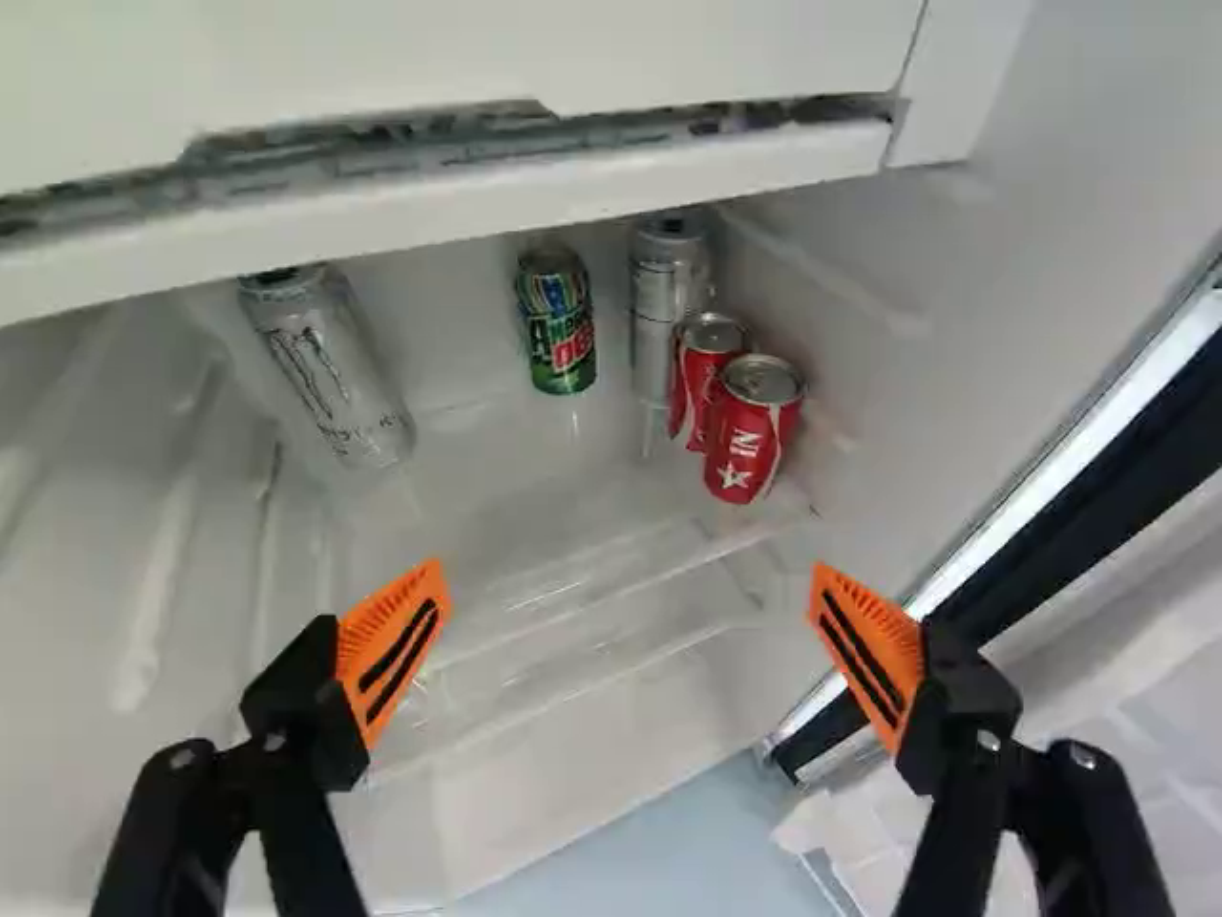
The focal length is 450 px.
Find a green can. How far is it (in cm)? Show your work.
Position in the image: (556, 318)
Opposite edges: (547, 247), (565, 393)
Size in the image = √((565 − 547)² + (393 − 247)²) = 147 px
Real size ≈ 12.6 cm
Depth = focal length × real size / size in the image = 450 × 12.6 / 147 = 38.6 cm
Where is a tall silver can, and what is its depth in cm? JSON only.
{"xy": [667, 295], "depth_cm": 34.8}
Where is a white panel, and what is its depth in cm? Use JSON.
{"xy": [461, 201], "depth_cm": 12.7}
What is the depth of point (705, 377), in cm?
33.7
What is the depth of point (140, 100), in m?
0.083
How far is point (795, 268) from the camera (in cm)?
28.9
